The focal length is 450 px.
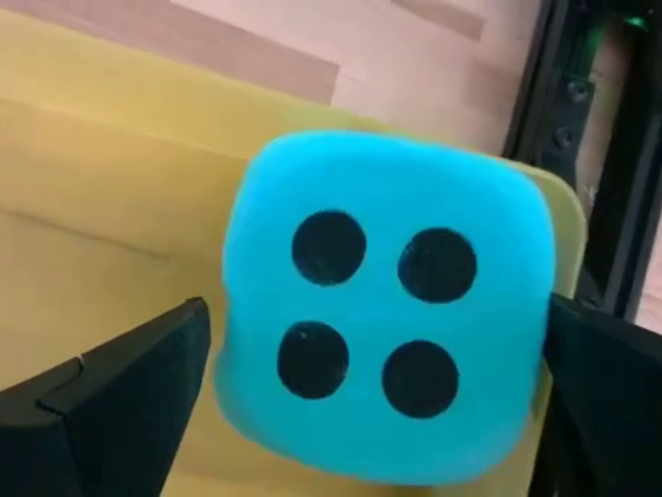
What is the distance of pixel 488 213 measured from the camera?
10.6cm

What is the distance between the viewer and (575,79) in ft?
0.60

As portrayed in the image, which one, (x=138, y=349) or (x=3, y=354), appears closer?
(x=138, y=349)

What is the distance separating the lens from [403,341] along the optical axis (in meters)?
0.11

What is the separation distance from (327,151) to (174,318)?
5.0cm

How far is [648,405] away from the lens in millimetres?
73

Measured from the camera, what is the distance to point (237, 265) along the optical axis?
104mm

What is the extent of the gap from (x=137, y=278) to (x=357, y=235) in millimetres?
107

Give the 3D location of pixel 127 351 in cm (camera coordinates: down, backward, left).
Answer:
(1.7, -7.7, 3.4)

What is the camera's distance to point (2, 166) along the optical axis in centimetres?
16.5

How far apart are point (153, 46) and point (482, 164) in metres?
0.14

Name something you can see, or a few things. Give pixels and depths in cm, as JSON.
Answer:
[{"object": "teal die", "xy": [385, 307], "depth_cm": 10.6}]

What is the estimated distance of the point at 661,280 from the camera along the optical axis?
8.75 inches

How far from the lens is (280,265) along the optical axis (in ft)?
0.34

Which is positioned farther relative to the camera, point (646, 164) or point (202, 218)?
point (646, 164)

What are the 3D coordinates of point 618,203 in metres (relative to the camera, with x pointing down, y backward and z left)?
(-0.021, -0.201, -0.132)

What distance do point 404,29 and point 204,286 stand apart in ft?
0.45

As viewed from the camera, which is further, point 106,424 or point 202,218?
point 202,218
